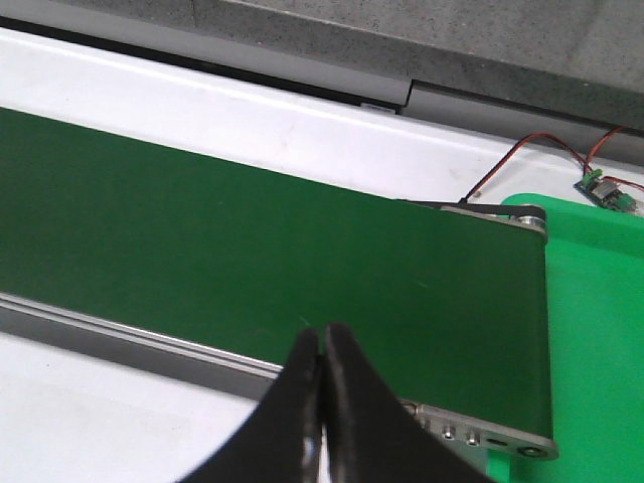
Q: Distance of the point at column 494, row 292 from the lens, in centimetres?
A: 32.8
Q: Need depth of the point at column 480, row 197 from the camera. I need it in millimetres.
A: 470
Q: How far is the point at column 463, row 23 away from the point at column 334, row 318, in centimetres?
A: 33.3
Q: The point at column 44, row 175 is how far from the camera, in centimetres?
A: 35.4
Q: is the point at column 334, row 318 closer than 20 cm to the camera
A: Nope
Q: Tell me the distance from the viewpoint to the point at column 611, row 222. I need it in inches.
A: 16.7
